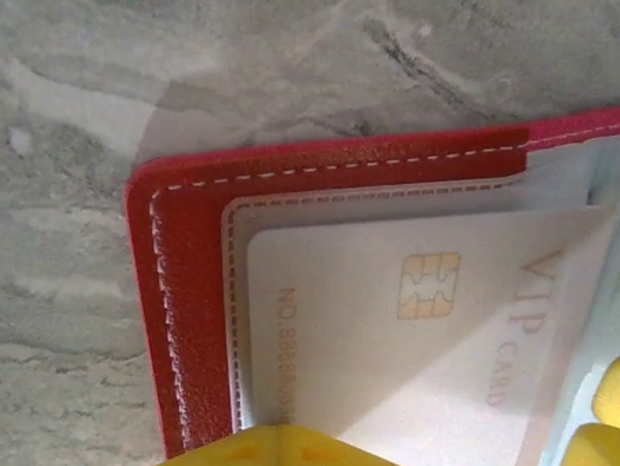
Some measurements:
straight-line distance the point at (95, 197) to the card at (401, 336)	2 inches
straight-line distance the point at (97, 105) to the holder at (182, 280)	1 inch
straight-line distance the point at (14, 194) to the point at (597, 443)	4 inches
straight-line distance the point at (546, 68) to the point at (449, 220)	1 inch
the card at (401, 336) distance from lens	4 inches
depth at the holder at (182, 280)	3 inches
